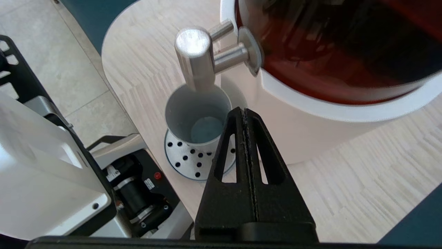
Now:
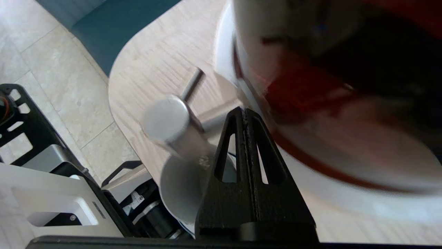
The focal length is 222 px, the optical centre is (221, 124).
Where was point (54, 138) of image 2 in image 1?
[41, 92]
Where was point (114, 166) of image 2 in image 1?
[91, 141]
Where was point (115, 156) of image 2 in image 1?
[92, 133]
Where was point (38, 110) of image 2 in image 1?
[26, 64]
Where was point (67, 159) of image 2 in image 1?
[54, 111]
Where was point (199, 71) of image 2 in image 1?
hidden
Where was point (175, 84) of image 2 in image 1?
[167, 52]
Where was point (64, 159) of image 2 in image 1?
[51, 111]
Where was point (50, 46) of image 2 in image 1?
[32, 14]
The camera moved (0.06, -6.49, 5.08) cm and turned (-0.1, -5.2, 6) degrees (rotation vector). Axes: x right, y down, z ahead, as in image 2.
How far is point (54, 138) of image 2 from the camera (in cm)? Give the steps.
Match in image 1: (41, 92)
Lens distortion: small
Without the rotation = (41, 92) rotated by (0.1, 5.2, -6) degrees = (70, 110)
Disparity in y = 110 - 138 = -28 px
Pixels from centre = 110 - 124 = -14 px
Depth = (focal length * move down - pixels from centre * move ahead) / disparity = (222 * (-6.49) - (-14) * 5.08) / (-28) = (-1440.78 - (-71.12)) / (-28) = -1369.66 / (-28) = 48.9 cm
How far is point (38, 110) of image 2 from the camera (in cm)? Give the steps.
Match in image 1: (26, 64)
Lens distortion: small
Without the rotation = (26, 64) rotated by (0.1, 5.2, -6) degrees = (54, 86)
Disparity in y = 86 - 110 = -24 px
Pixels from centre = 86 - 124 = -38 px
Depth = (focal length * move down - pixels from centre * move ahead) / disparity = (222 * (-6.49) - (-38) * 5.08) / (-24) = (-1440.78 - (-193.04)) / (-24) = -1247.74 / (-24) = 52.0 cm
